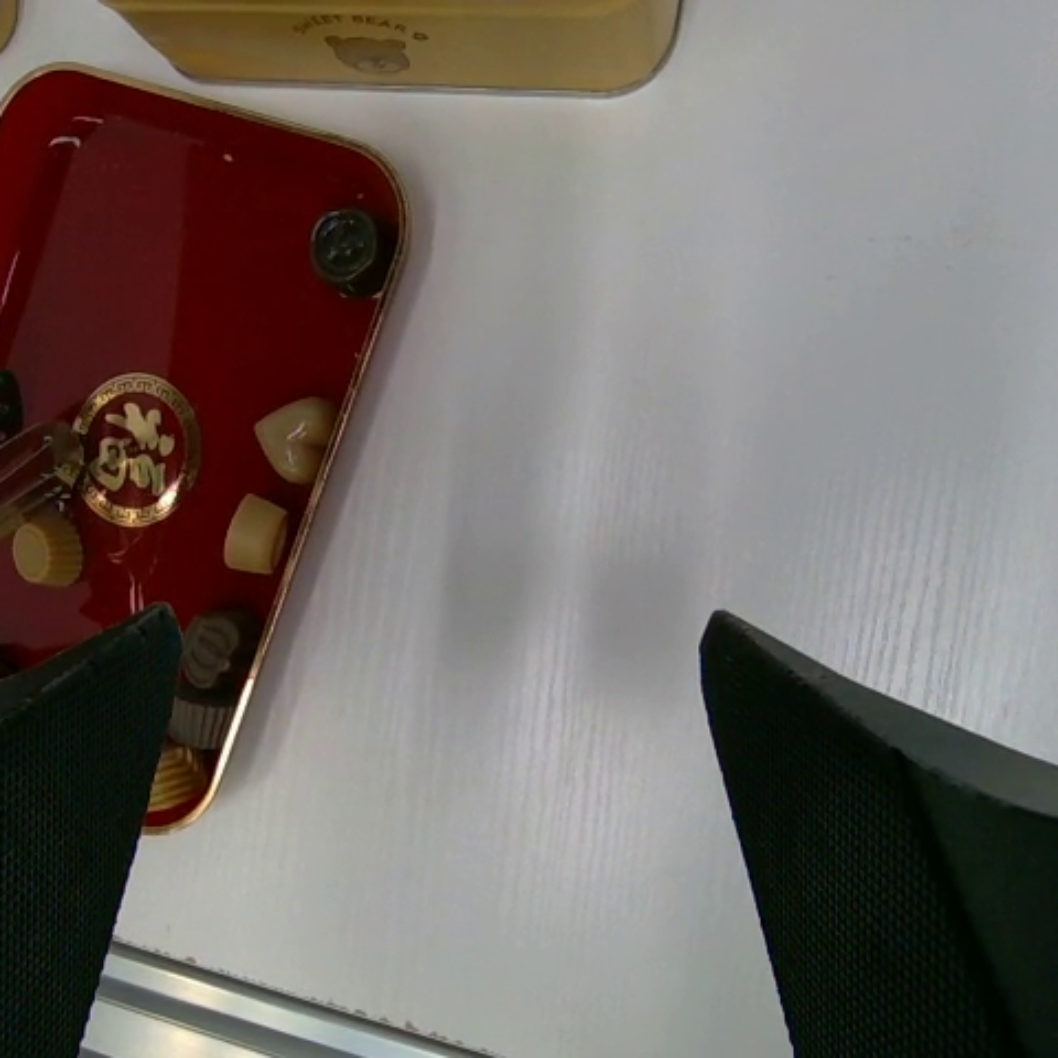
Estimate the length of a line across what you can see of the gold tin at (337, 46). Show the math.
True span ≈ 16.5 cm
Edges: (155, 46), (668, 46)
Span in pixels = 668 − 155 = 513 px
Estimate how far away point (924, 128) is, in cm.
24.3
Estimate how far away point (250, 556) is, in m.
0.279
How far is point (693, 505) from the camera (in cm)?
26.1
